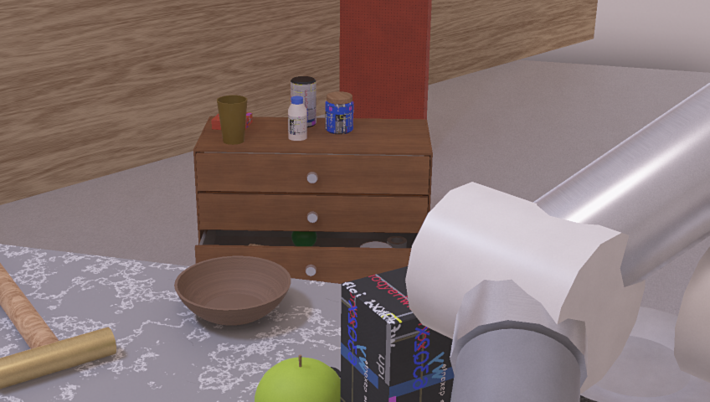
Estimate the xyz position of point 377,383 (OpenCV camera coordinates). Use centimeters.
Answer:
(1.6, 13.4, 71.6)

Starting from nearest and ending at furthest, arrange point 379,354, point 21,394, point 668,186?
point 668,186 < point 379,354 < point 21,394

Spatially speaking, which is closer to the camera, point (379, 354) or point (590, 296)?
point (590, 296)

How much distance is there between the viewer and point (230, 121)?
2379 millimetres

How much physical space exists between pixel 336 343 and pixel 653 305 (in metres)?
2.012

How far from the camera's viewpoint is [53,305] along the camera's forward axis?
3.343 feet

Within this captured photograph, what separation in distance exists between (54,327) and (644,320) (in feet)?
1.939

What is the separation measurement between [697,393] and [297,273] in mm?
1592

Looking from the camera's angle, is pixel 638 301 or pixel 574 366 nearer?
pixel 574 366

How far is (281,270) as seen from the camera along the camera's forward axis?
3.359 ft

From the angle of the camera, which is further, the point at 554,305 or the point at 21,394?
the point at 21,394

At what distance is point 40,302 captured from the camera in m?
1.024

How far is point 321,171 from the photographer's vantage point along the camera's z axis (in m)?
2.376

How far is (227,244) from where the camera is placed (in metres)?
2.602

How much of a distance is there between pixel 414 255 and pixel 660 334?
0.443 m

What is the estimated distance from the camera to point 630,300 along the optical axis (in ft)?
2.006

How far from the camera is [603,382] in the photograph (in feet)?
2.923

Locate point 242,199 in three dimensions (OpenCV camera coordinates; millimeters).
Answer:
(-277, -3, 2409)

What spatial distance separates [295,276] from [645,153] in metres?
1.842

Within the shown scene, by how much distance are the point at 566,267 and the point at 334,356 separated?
41.8 centimetres

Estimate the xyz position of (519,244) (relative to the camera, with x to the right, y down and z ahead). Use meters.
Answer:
(0.097, 0.026, 0.580)

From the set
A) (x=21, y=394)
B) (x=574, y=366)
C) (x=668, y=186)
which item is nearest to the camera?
(x=574, y=366)

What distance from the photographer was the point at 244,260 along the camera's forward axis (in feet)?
3.438
